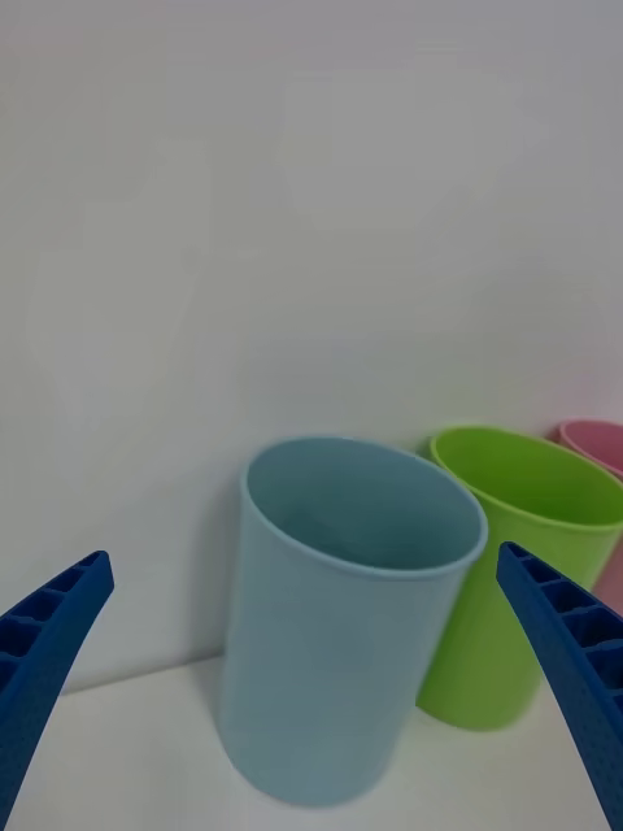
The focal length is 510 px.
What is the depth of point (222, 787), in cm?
36.4
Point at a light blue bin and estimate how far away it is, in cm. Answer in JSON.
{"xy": [343, 610], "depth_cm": 29.1}
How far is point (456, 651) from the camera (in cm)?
41.7
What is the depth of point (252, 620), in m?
0.332
